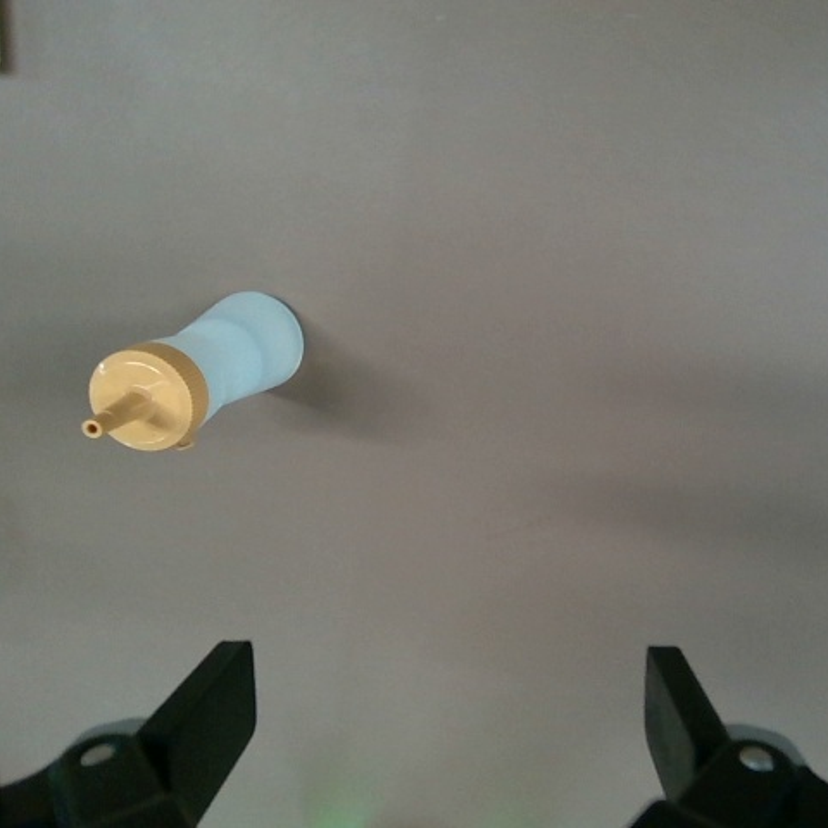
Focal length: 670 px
- Please report the left/right offset of the bottle from the gripper.
- 15.9 cm to the left
- Based on the wrist camera, what up or down move of the end effector aligns it with the bottle?
- 5.4 cm up
- What distance along the pointing axis separates the jaws from the bottle?
- 17.6 cm
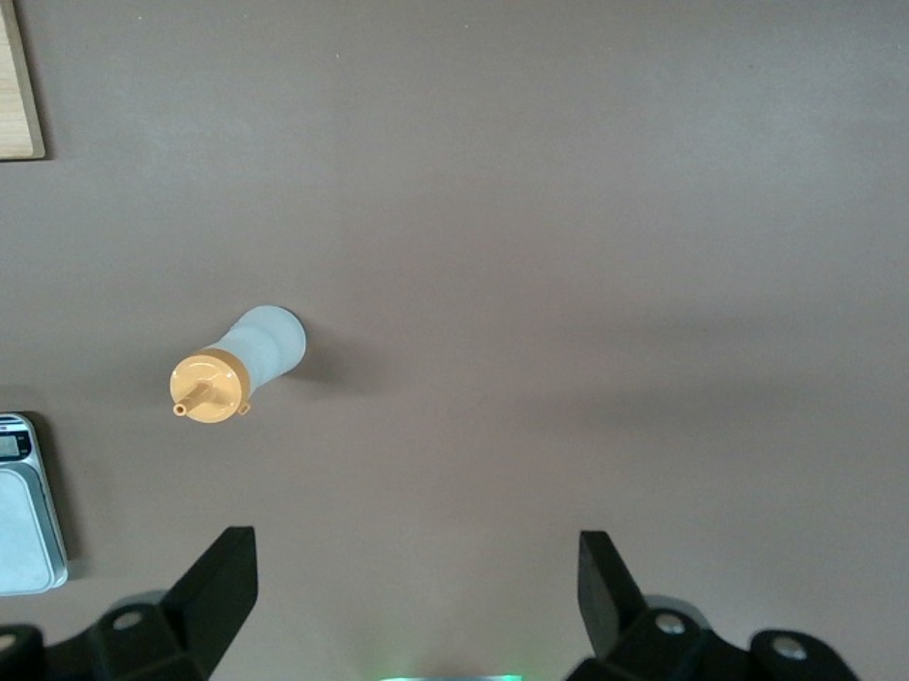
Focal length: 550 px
- Please report the left/right offset of the bottle from the gripper.
- 16.3 cm to the left
- Based on the wrist camera, what up or down move of the end effector aligns it with the bottle?
- 0.3 cm up
- What distance along the pointing axis separates the jaws from the bottle?
- 23.8 cm
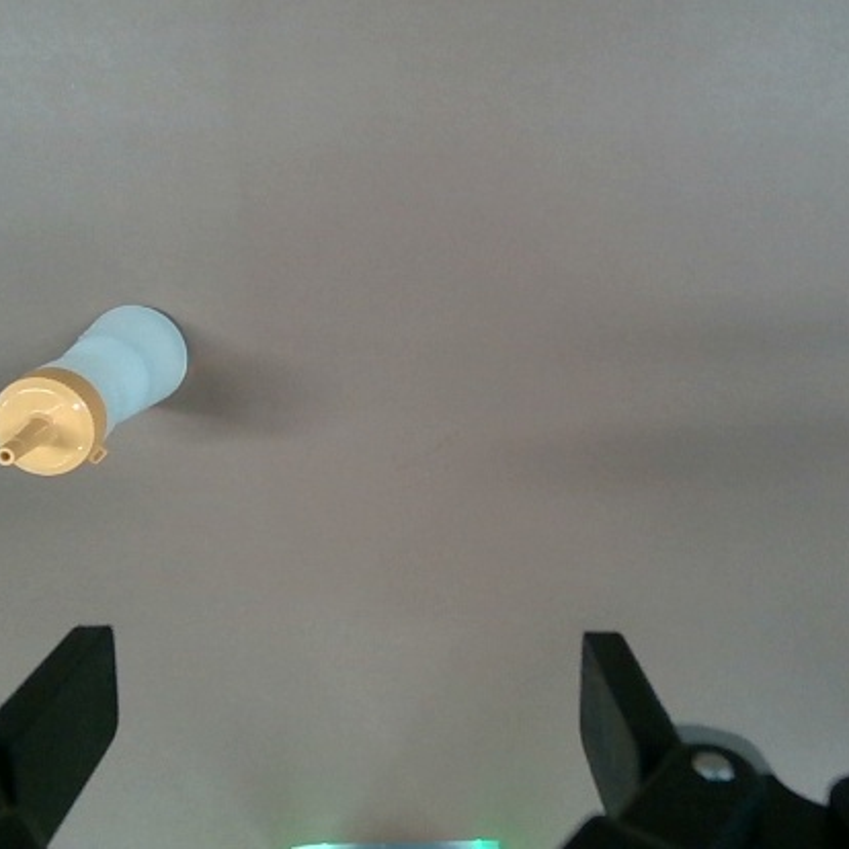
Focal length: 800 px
- Please report the left/right offset of the orange cap from the gripper.
- 16.8 cm to the left
- What distance along the pointing axis separates the jaws from the orange cap?
- 23.8 cm
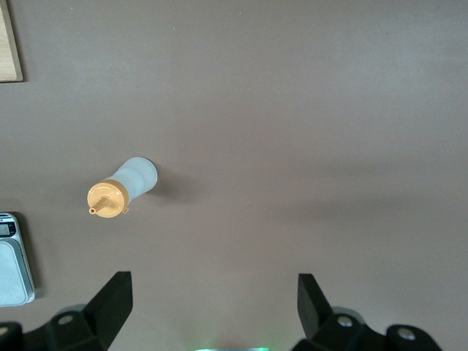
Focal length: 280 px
- Please report the left/right offset of the bottle from the gripper.
- 16.5 cm to the left
- What distance along the pointing axis separates the jaws from the bottle?
- 23.9 cm
